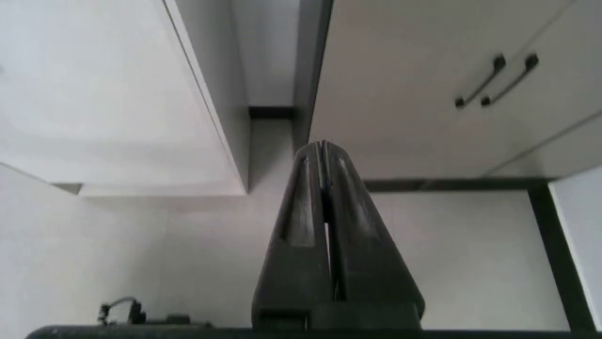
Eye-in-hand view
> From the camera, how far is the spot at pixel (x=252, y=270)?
937 millimeters.
